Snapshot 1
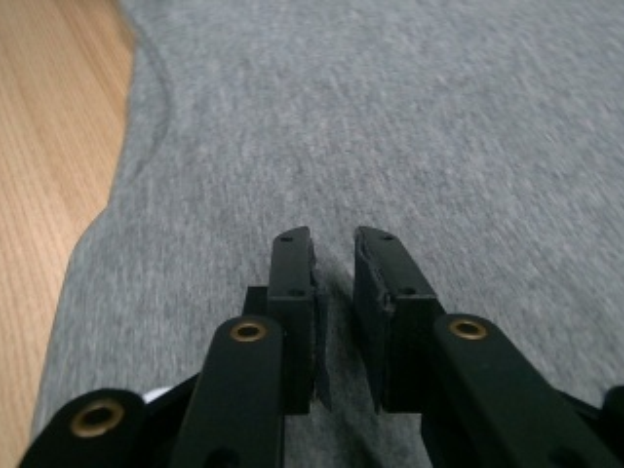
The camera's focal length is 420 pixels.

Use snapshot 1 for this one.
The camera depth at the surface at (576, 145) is fifteen centimetres.
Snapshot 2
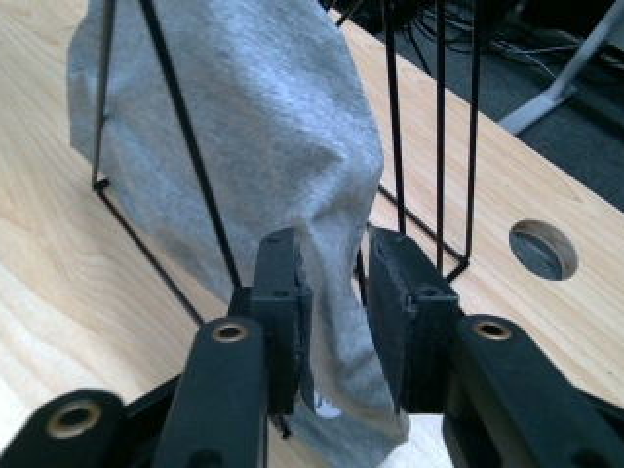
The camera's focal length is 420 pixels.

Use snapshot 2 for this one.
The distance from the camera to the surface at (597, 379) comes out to twenty-six centimetres.
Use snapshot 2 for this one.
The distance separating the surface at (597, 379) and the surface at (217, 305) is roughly twenty-three centimetres.
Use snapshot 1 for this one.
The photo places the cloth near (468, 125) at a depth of fifteen centimetres.
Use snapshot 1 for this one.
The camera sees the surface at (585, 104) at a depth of sixteen centimetres.
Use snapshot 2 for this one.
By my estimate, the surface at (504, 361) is six centimetres from the camera.
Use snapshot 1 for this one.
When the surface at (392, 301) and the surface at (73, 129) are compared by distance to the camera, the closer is the surface at (392, 301).
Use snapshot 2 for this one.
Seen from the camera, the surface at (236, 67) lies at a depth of fourteen centimetres.
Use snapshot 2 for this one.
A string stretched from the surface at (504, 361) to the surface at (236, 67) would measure twelve centimetres.
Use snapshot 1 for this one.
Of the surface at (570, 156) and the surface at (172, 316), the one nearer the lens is the surface at (172, 316).
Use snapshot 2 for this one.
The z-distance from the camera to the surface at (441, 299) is seven centimetres.
